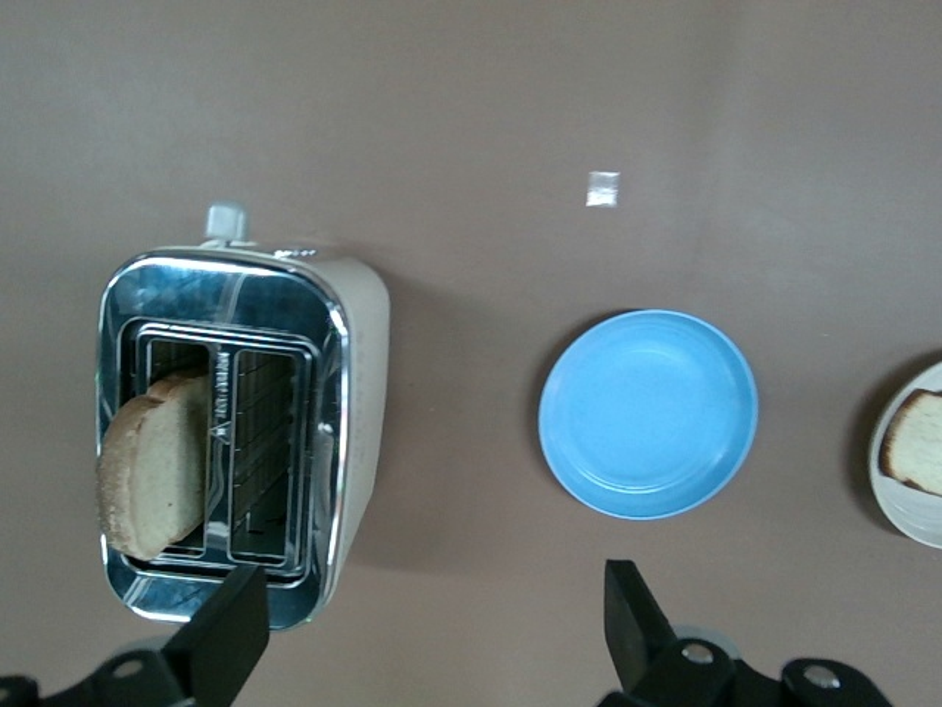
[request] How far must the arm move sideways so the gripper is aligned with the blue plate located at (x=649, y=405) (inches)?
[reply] 6.7 inches right or so.
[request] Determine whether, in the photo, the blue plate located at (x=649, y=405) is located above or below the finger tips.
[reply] In the photo, the blue plate located at (x=649, y=405) is above the finger tips.
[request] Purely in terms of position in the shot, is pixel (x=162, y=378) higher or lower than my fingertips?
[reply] In the shot, pixel (x=162, y=378) appears higher than the fingertips.
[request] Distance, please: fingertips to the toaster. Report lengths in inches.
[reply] Something like 8.3 inches.
